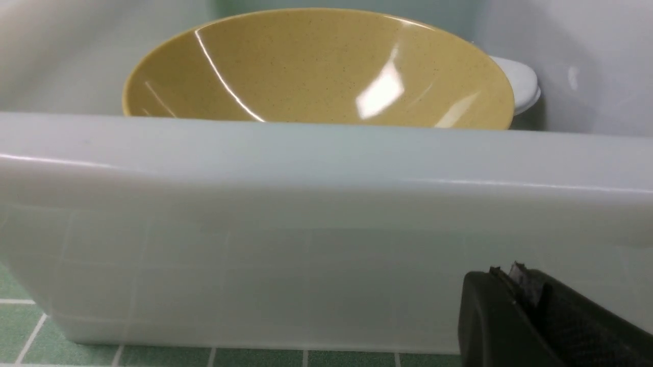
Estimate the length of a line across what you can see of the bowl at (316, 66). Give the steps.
True size ≈ 21.5 cm
Edge pixels: (141, 59), (503, 72)
Size in the image = √((503 - 141)² + (72 - 59)²) = 362 px
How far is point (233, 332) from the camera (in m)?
0.22
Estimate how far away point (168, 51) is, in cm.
29.9
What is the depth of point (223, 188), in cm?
12.9
